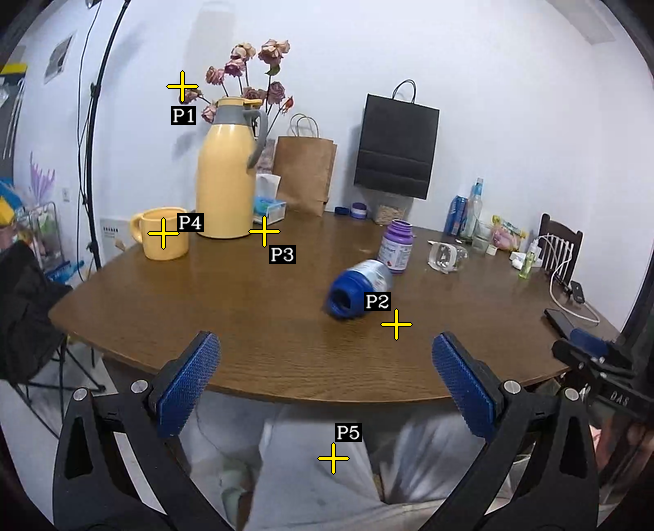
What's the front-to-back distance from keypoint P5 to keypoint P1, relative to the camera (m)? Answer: 0.447 metres
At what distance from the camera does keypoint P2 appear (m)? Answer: 0.332 metres
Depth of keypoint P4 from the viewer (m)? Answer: 0.365 metres
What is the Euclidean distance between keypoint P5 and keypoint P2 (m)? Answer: 0.204 metres
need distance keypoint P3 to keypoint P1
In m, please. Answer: 0.756 metres
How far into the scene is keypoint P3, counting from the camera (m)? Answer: 0.596 metres
